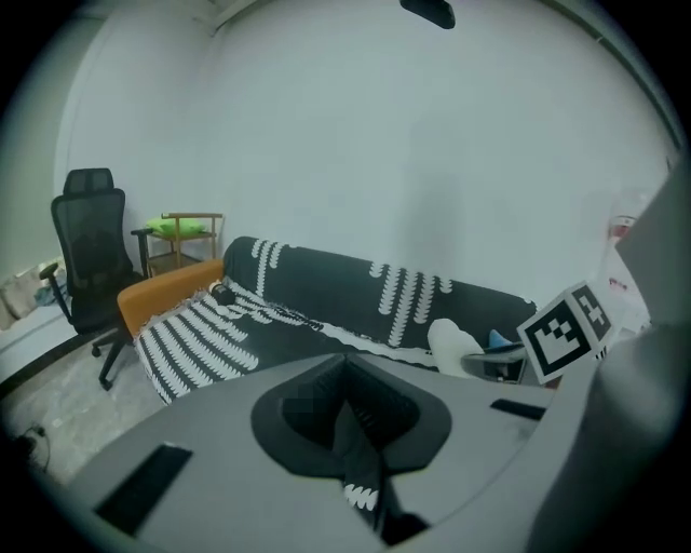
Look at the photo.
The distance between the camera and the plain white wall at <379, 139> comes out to 52.4 centimeters.
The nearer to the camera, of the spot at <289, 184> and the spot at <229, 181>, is the spot at <289, 184>.
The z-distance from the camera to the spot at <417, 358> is 54.7 centimeters.
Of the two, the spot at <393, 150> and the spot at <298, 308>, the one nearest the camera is the spot at <393, 150>.
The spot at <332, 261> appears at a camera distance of 67.9 centimeters.
